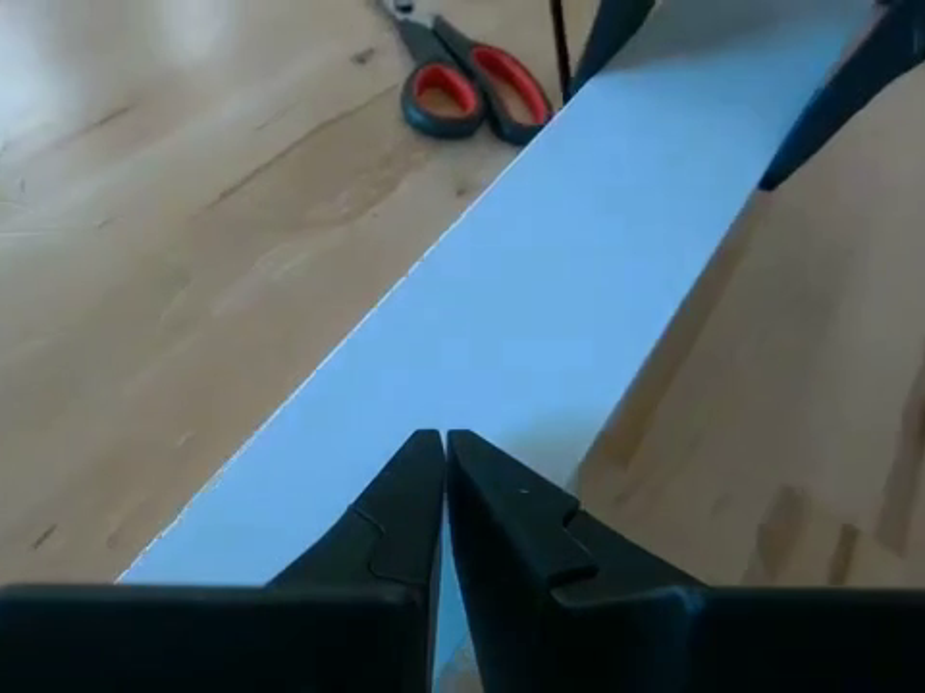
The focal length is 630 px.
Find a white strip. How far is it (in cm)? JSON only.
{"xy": [500, 347], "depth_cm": 12.1}
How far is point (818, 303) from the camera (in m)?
0.26
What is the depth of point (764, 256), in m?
0.27
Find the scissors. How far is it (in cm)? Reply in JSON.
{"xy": [469, 85], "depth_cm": 29.6}
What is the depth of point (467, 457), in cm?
9.2
